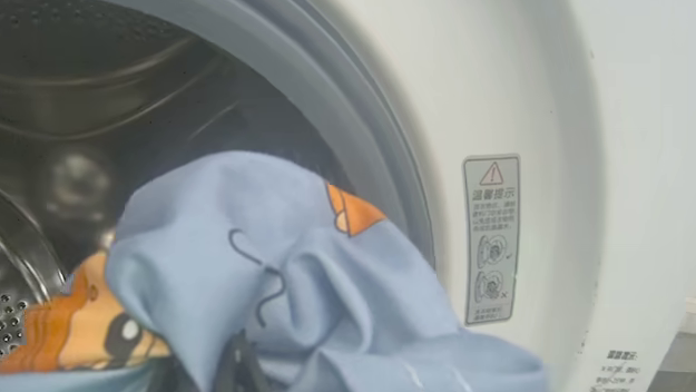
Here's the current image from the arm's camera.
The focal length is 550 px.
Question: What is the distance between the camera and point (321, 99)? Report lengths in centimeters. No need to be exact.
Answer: Approximately 20 centimetres.

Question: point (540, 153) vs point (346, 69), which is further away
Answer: Point (540, 153).

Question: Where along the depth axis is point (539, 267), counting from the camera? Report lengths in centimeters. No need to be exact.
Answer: Approximately 27 centimetres.

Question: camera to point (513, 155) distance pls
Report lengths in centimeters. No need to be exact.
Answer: Approximately 25 centimetres.

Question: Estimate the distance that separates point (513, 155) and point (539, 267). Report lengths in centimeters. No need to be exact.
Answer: Approximately 6 centimetres.

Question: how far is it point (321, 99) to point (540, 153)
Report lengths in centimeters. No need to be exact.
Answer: Approximately 10 centimetres.

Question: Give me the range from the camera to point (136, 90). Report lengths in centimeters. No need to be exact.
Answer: Approximately 44 centimetres.

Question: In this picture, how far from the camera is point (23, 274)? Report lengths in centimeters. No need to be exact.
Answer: Approximately 48 centimetres.

